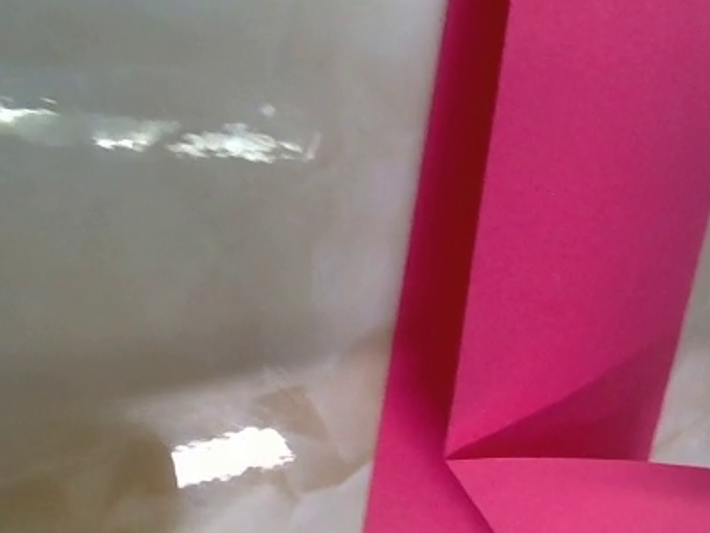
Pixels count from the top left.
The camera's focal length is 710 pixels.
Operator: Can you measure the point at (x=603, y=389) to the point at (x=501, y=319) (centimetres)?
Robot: Approximately 5 centimetres.
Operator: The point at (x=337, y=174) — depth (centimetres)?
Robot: Its depth is about 10 centimetres.
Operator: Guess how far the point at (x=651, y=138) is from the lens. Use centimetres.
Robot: I'd estimate 15 centimetres.
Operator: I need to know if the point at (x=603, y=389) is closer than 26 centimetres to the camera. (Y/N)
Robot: Y
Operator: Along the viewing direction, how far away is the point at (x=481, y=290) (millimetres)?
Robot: It's roughly 126 millimetres from the lens.
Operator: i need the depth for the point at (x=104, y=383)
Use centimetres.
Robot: About 9 centimetres from the camera.
